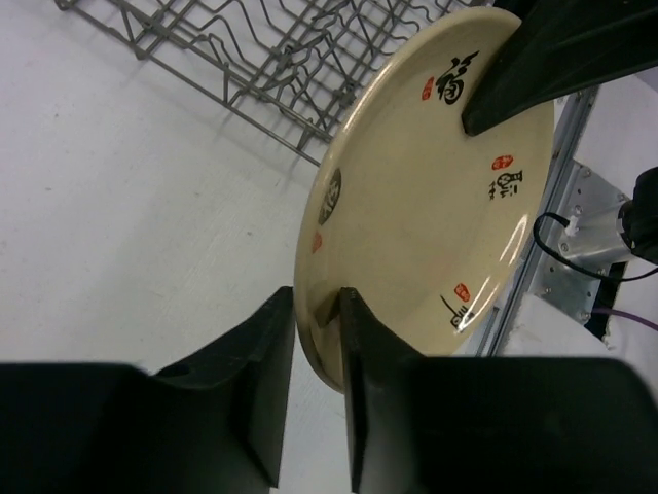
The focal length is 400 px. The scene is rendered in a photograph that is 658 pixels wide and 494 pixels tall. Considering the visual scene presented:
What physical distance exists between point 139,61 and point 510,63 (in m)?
0.389

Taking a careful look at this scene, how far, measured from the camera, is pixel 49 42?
0.381 meters

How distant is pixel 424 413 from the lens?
3.9 centimetres

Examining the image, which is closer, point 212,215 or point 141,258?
point 141,258

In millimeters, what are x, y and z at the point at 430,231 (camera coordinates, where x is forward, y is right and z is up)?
(181, 44, 10)

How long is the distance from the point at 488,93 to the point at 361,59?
0.365 m

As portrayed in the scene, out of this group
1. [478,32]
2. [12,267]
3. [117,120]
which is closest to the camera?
[478,32]

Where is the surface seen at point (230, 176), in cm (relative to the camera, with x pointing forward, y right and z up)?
(40.6, -10.2, 7.7)

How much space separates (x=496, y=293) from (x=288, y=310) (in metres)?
0.123

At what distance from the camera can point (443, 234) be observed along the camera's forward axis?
0.189m

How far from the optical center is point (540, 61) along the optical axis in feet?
0.451

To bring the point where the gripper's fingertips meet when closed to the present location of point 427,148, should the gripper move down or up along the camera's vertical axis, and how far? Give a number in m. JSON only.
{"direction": "up", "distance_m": 0.056}

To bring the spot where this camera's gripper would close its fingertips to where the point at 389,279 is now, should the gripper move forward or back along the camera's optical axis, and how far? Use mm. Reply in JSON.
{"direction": "forward", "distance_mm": 22}

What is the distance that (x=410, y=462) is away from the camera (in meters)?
0.046

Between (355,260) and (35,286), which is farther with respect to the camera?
(35,286)

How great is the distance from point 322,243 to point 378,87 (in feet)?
0.154

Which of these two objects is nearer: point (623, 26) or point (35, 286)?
point (623, 26)

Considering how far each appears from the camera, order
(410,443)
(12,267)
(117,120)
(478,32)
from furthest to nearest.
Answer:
(117,120) → (12,267) → (478,32) → (410,443)

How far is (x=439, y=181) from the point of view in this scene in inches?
6.72

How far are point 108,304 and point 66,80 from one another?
0.715 ft

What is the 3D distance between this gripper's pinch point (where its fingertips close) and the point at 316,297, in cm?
1.9

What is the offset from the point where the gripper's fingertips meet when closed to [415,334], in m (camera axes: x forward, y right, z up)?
(0.042, 0.046, -0.023)

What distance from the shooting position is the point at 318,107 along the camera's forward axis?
17.49 inches

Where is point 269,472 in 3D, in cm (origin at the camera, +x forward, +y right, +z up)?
(10.3, -1.6, -5.7)

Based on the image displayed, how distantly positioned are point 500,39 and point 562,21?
0.019 metres

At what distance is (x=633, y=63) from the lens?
14.7 cm

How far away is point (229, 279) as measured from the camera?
0.388 m
